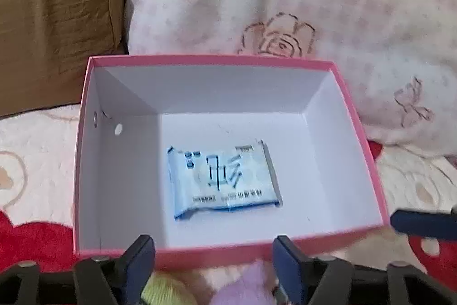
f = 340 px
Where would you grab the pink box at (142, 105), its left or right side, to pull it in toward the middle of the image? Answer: right
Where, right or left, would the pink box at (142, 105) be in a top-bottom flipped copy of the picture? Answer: left
